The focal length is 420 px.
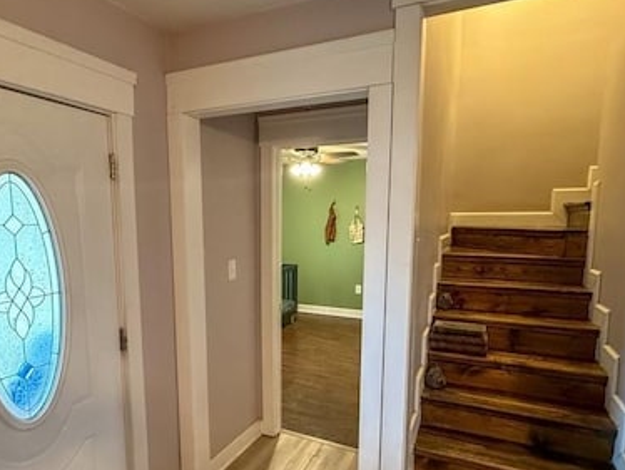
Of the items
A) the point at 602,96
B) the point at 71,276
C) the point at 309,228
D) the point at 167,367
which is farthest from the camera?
the point at 309,228

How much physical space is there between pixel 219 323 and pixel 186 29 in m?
1.56

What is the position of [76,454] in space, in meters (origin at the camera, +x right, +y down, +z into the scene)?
(-0.96, 0.89, 1.53)

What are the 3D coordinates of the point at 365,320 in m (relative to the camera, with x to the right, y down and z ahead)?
(0.20, 0.36, 1.74)

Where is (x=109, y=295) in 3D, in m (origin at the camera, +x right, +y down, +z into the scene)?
(-0.88, 0.26, 1.69)

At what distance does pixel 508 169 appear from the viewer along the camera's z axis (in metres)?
3.69

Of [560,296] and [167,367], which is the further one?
[560,296]

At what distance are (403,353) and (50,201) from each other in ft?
4.80

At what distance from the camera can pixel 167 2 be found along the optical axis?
1739 millimetres

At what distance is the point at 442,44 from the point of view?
2472 mm

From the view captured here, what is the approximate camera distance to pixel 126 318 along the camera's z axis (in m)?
1.76

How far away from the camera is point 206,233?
7.51 feet

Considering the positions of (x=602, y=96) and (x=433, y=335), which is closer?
(x=433, y=335)

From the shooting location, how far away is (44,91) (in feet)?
4.61

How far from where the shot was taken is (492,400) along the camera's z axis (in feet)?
7.11

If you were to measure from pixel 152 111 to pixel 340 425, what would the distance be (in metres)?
2.52

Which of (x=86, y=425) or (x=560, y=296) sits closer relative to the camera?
(x=86, y=425)

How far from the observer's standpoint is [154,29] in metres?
1.95

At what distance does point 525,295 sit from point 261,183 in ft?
5.81

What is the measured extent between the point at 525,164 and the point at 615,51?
1.01 m

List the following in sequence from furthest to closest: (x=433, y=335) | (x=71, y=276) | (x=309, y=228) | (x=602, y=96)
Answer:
(x=309, y=228)
(x=602, y=96)
(x=433, y=335)
(x=71, y=276)

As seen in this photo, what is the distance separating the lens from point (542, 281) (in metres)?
2.88

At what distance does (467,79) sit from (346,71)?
2371 millimetres
